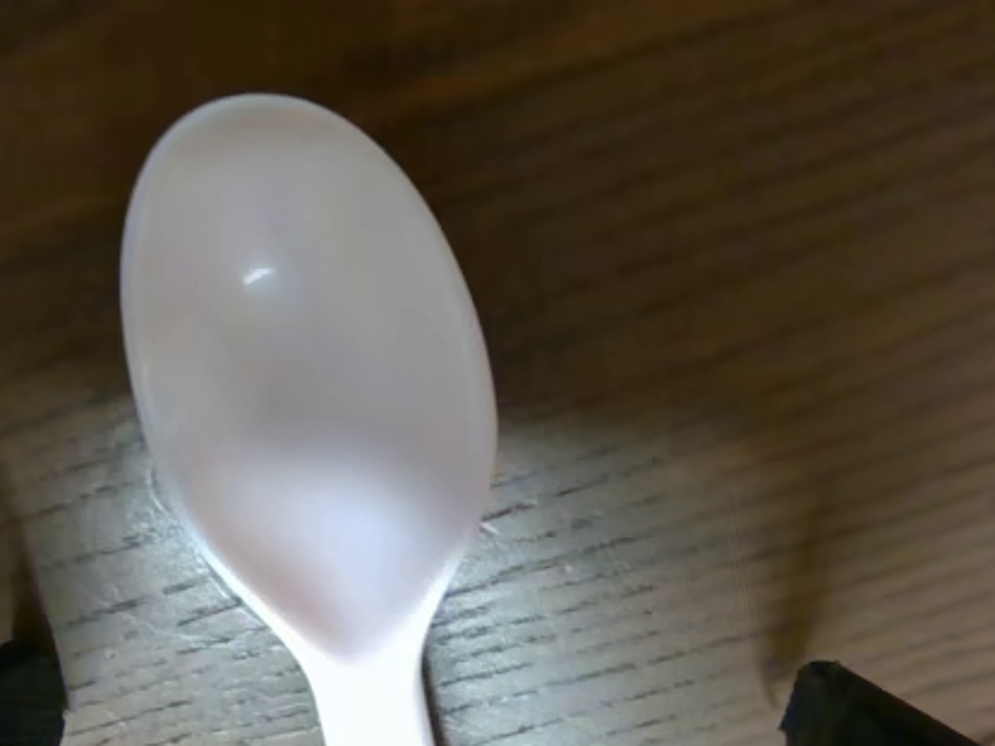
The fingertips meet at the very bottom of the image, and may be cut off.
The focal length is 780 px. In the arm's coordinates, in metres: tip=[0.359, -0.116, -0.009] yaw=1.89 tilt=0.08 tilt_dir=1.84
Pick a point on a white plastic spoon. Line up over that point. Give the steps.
White plastic spoon: at (303, 332)
Where the gripper would land: (411, 692)
Gap right in the picture: about -0.010 m
Gap up in the picture: about 0.049 m
Picture right, in the arm's axes = (cos(yaw), sin(yaw)) = (cos(1.89), sin(1.89)) = (-0.314, 0.949)
Picture up, in the arm's axes = (-sin(yaw), cos(yaw)) = (-0.949, -0.314)
Move = gap right * picture right + gap up * picture up = -0.010 * (-0.314, 0.949) + 0.049 * (-0.949, -0.314) = (-0.043, -0.025) m
New position = tip + move = (0.359, -0.116) + (-0.043, -0.025) = (0.316, -0.141) m
Distance to move = sqrt((-0.043)^2 + (-0.025)^2) = 0.050 m
Lined up before the move (within 0.02 m)? 0.050 >= 0.02, so no
